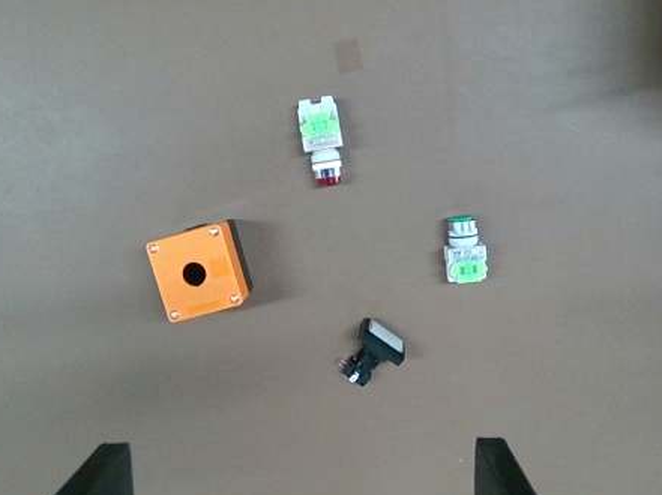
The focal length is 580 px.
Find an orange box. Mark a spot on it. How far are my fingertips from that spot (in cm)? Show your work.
Where the fingertips would meet: at (307, 454), depth ≈ 16.4 cm
Orange box: at (200, 272), depth ≈ 53.9 cm
Forward = object depth - fingertip depth = 53.9 - 16.4 = 37.5 cm
Right of the fingertips ≈ -12.3 cm
Down from the fingertips ≈ -2.7 cm
Total distance = √(forward² + right² + down²) = √(37.5² + (-12.3)² + (-2.7)²) = 39.6 cm
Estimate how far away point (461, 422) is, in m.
0.606
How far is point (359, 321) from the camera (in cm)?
59.5
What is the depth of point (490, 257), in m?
0.587
